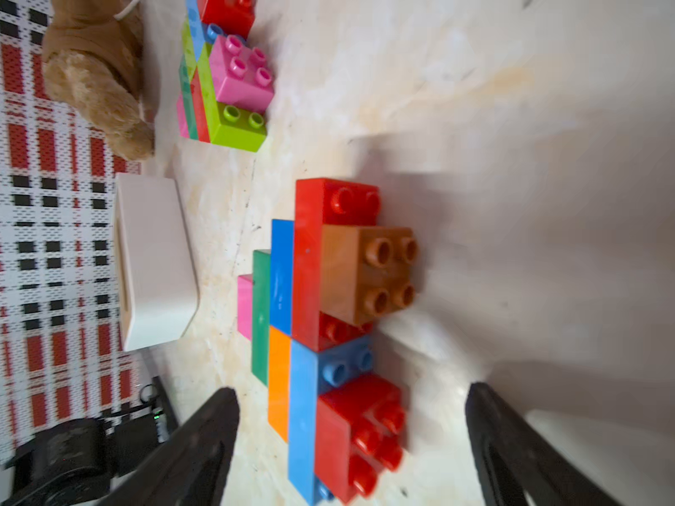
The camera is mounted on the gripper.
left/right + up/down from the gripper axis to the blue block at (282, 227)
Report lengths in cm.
The sideways and vertical offset from the gripper's axis to the blue block at (282, 227) is 3.0 centimetres left and 3.9 centimetres up.
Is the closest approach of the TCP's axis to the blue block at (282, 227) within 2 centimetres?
No.
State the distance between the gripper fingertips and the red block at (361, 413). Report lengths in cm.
The fingertips are 1.0 centimetres from the red block at (361, 413).
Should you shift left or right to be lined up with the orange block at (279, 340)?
Left.
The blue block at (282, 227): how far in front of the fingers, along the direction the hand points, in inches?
2.2 inches or so.
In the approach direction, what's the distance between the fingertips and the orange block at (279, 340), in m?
Looks like 0.035 metres.
